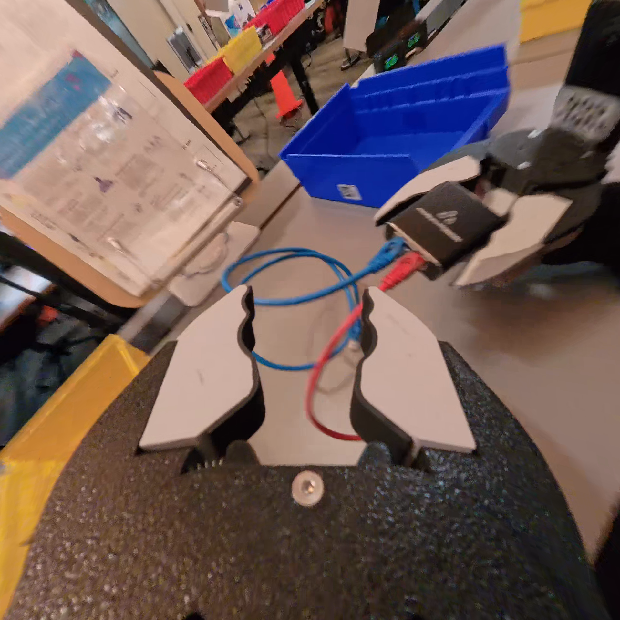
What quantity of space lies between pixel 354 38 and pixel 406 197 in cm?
365.6

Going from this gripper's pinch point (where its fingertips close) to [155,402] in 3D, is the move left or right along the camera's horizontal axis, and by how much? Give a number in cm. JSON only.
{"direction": "left", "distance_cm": 4.1}

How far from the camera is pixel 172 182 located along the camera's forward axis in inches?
16.98

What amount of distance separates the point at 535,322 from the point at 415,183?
0.587 ft

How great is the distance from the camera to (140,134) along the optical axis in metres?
0.410

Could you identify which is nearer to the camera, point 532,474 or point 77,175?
point 532,474

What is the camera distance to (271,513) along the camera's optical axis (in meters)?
0.046

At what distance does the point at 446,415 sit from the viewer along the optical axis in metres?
0.066

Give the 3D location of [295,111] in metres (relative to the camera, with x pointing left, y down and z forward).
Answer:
(0.166, -2.355, 3.082)

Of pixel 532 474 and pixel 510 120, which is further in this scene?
pixel 510 120

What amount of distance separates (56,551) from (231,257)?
558 mm

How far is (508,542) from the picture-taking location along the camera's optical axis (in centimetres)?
4.3

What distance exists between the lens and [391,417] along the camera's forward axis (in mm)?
66

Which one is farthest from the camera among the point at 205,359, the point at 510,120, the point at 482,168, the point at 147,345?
the point at 147,345

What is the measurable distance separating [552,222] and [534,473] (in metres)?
0.178

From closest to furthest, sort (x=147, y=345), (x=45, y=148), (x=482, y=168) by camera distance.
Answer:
(x=482, y=168), (x=45, y=148), (x=147, y=345)

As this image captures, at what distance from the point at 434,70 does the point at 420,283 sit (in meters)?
0.350

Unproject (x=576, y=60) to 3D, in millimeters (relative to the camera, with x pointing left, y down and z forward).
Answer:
(-165, -154, 161)

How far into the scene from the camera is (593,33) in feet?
0.479

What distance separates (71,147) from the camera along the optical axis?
15.10 inches

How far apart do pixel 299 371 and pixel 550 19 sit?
29.12 inches

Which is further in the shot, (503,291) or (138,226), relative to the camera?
(138,226)

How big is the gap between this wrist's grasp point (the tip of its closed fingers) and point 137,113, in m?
0.477

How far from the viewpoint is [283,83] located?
9.505ft

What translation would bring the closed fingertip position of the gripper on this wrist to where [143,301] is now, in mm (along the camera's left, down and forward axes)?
(281, -4, 297)

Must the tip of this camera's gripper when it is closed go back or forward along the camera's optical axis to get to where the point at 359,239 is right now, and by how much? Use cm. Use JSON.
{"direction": "forward", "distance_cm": 27.6}

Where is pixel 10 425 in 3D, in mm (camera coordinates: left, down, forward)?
(2436, 942, 2116)
